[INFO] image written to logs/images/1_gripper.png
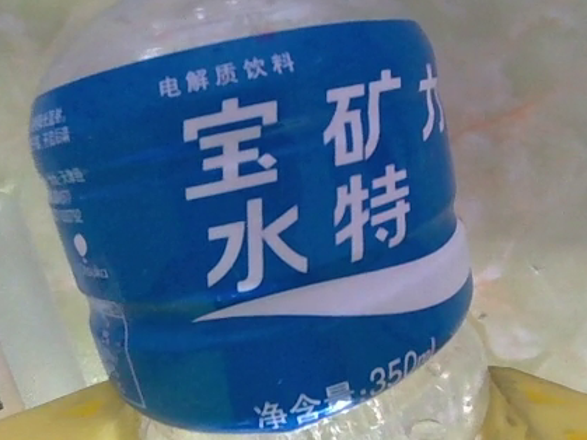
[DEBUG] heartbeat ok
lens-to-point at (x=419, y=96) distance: 3 inches
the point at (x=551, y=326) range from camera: 5 inches
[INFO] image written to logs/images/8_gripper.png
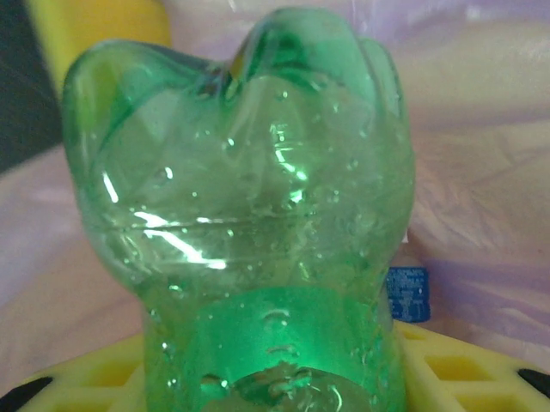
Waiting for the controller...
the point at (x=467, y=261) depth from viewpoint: 9 inches
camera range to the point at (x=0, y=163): 3 inches
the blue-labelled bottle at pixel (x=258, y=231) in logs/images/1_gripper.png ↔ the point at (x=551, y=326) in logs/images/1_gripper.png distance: 4 inches
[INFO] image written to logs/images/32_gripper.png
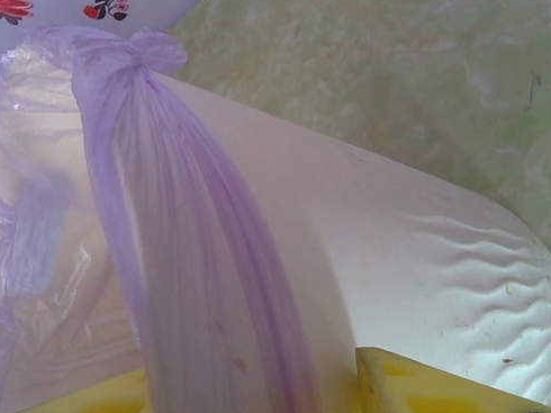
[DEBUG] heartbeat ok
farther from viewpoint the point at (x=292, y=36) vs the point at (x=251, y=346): The point at (x=292, y=36)
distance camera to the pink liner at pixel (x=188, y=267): 3 inches
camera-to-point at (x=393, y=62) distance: 15 inches
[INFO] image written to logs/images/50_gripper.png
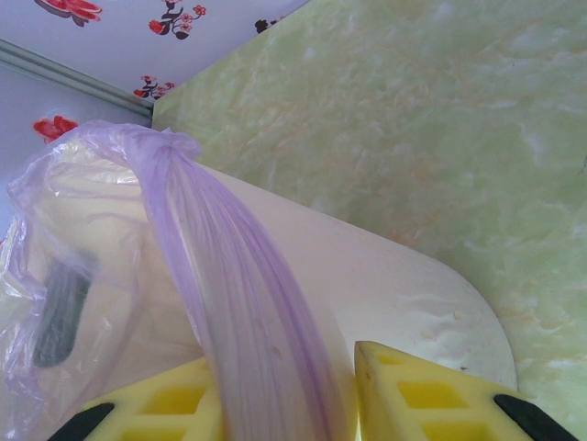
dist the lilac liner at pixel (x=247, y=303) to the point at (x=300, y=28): 21 inches
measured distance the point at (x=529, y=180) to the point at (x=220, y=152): 18 inches
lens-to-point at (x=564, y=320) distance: 10 inches
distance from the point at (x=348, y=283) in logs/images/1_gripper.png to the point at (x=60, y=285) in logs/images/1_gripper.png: 4 inches
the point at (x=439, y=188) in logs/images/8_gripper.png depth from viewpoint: 8 inches
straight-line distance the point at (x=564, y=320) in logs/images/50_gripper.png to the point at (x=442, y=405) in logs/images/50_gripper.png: 10 inches
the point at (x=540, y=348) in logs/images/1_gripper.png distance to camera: 5 inches
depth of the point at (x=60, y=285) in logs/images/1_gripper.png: 5 inches
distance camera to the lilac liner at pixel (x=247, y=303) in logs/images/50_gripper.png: 3 inches
